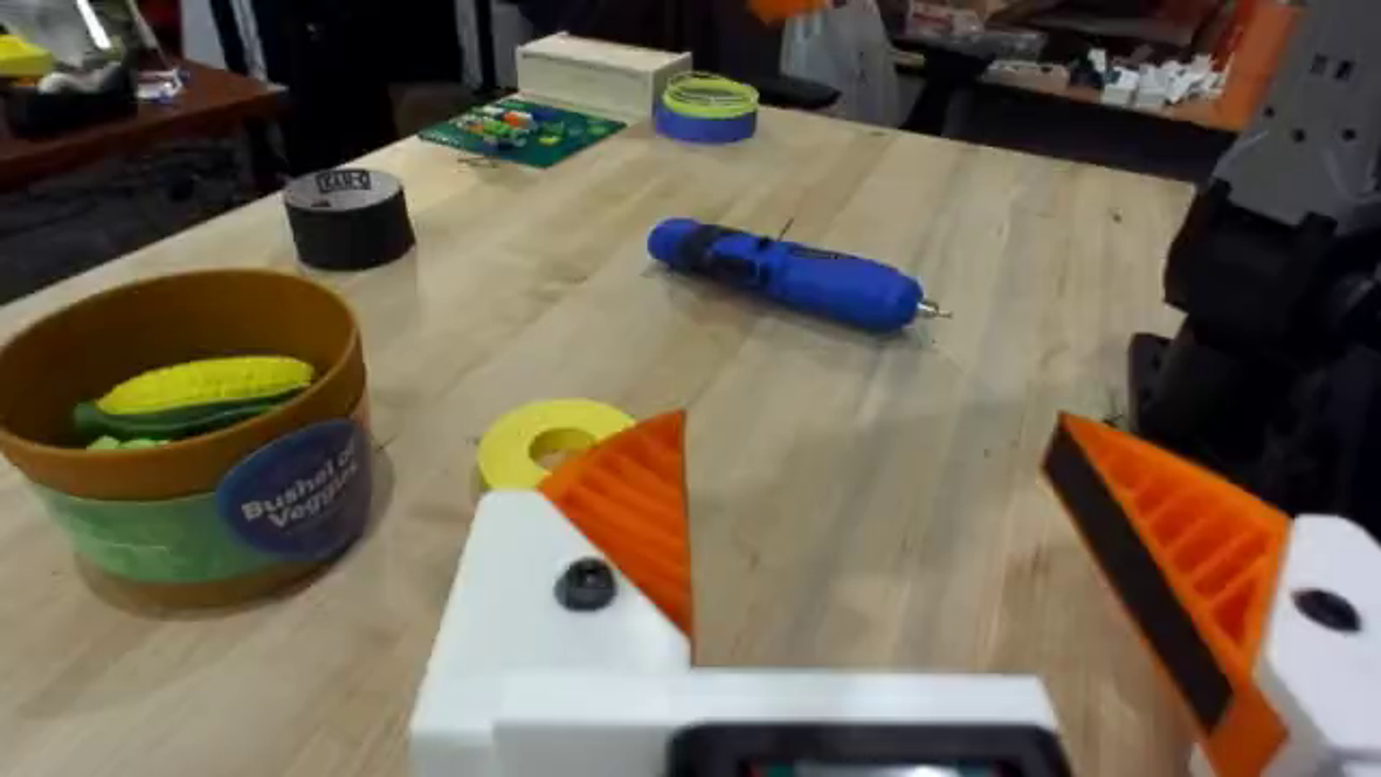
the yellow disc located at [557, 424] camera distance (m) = 0.428
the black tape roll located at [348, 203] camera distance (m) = 0.575
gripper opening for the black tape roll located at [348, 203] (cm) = 7.9
